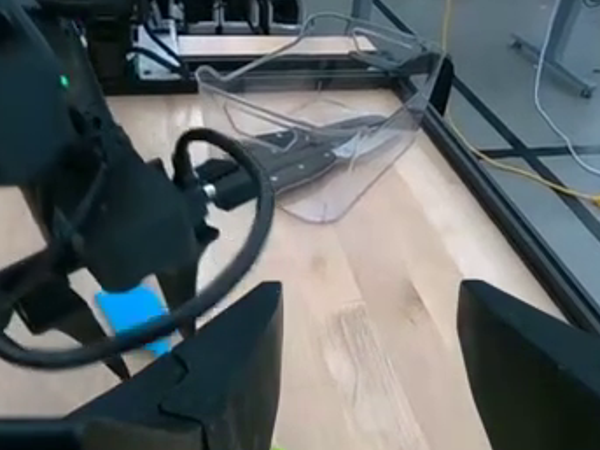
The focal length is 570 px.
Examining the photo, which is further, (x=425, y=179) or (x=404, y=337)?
(x=425, y=179)

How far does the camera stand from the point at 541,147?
8.148 feet

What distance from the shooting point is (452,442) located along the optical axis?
1.205ft

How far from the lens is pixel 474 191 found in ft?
1.92

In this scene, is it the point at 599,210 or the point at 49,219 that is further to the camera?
the point at 599,210

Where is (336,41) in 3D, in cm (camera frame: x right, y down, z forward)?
(5.7, -28.1, 85.6)

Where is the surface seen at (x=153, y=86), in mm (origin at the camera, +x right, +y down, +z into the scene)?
(-180, -170, 694)

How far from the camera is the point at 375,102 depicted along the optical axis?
732 mm

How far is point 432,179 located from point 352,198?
0.331ft

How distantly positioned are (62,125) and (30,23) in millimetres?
36

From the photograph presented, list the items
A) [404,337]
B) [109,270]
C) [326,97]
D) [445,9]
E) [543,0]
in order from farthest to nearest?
[543,0] → [445,9] → [326,97] → [404,337] → [109,270]

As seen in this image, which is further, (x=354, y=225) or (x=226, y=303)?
(x=354, y=225)

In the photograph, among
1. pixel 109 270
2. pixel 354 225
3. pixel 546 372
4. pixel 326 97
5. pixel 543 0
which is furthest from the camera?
pixel 543 0

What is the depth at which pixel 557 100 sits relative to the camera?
9.551 ft

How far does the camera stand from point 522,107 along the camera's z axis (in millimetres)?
2803

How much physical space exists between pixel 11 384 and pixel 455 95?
2769 mm

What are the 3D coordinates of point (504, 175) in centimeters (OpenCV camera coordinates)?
(83.5, -20.0, 227.5)

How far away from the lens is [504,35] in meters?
3.61

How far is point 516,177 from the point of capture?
2.27 metres

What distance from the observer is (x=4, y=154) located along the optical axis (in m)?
0.20

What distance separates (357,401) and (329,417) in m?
0.02

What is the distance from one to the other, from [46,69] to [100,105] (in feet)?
0.30

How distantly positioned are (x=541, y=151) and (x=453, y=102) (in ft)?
1.75
